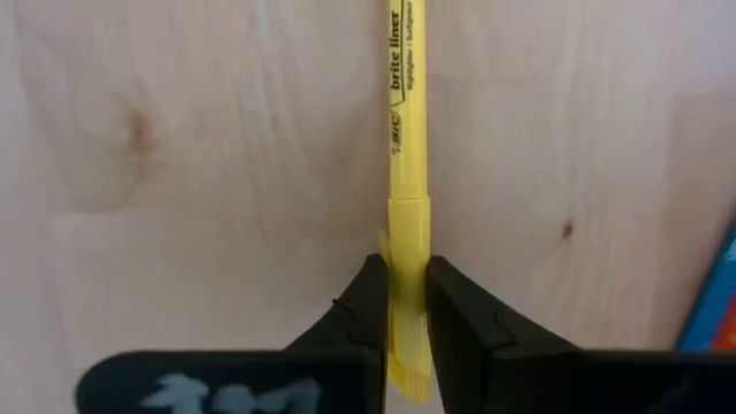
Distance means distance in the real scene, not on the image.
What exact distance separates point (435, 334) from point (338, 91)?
0.070 meters

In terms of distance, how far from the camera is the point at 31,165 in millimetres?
98

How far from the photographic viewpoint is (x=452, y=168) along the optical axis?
0.111m

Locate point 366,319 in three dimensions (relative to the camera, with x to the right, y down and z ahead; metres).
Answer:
(-0.001, 0.020, 0.067)

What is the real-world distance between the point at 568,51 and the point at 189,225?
12.3 cm

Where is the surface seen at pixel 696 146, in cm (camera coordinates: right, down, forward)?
(10.7, -2.0, 12.0)

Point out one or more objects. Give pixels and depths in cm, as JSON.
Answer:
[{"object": "yellow highlighter", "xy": [404, 150], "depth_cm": 10.1}]

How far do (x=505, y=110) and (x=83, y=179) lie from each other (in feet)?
0.397

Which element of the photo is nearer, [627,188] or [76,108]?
[76,108]

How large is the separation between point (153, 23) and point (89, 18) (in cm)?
1.6

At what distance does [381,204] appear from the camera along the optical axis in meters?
0.110

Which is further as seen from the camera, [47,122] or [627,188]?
[627,188]

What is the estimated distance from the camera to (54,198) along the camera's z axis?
0.326ft

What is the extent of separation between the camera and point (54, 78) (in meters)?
0.096

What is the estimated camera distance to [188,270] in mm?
106

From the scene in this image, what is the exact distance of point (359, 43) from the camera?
0.104m

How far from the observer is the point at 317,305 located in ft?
0.367
